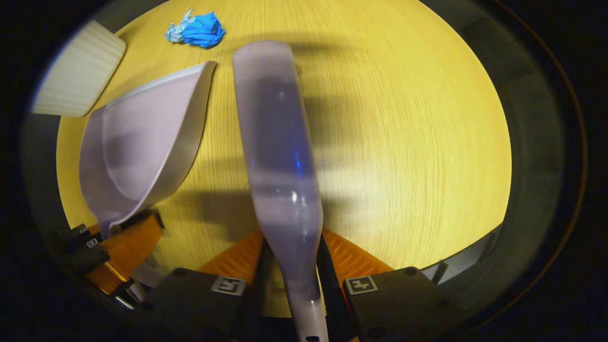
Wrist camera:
If you stretched a string from the spot at pixel <164, 67> straight to the spot at pixel <162, 261>, how long would it be?
A. 463 millimetres
B. 256 millimetres
C. 142 millimetres
Answer:
B
I'd like the distance from the camera to the spot at pixel <357, 193>.
A. 130 millimetres
B. 32 millimetres
C. 16 millimetres
D. 65 millimetres
Answer:
A
how far is it the spot at pixel <357, 193> to the spot at pixel <165, 203>
A. 798 millimetres
B. 284 millimetres
C. 170 millimetres
D. 477 millimetres
Answer:
C
Tell me if the spot at pixel <417, 198> is nearer to the camera than 200 millimetres.
A. No
B. Yes
Answer:
B
What's the depth of the spot at pixel <165, 203> in this frame?
A. 131 millimetres
B. 199 millimetres
Answer:
A
Is the spot at pixel <378, 261> nearer the camera than the spot at pixel <162, 261>, or is it the reverse?
A. the spot at pixel <378, 261>
B. the spot at pixel <162, 261>
Answer:
A
Let me check the distance from the spot at pixel <378, 261> to the spot at pixel <413, 211>.
A. 70 millimetres
B. 133 millimetres
Answer:
A
What distance is the spot at pixel <164, 67> from the camera at?
A. 551 millimetres
B. 257 millimetres
C. 56 millimetres
D. 120 millimetres
Answer:
D
